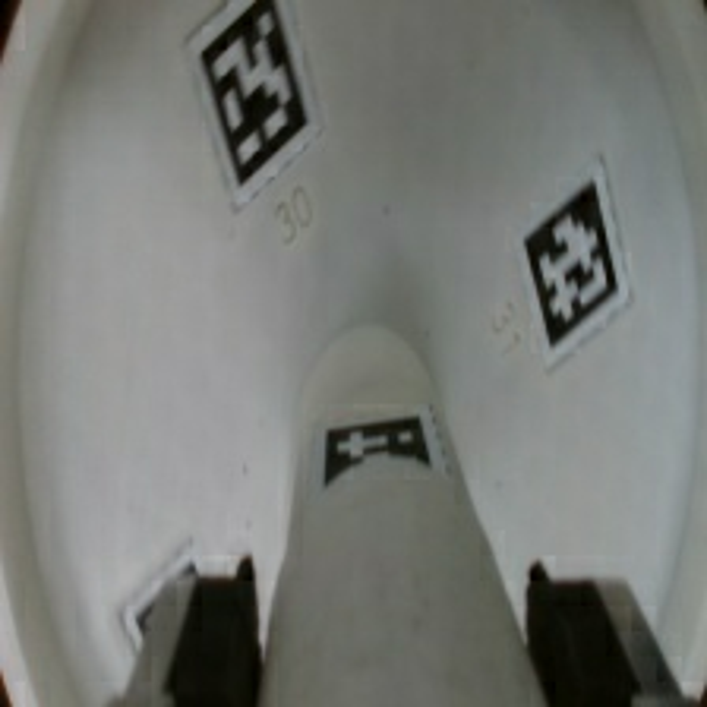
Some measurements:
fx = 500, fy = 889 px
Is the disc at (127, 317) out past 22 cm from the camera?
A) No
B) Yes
A
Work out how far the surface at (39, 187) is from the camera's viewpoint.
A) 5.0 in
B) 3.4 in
A
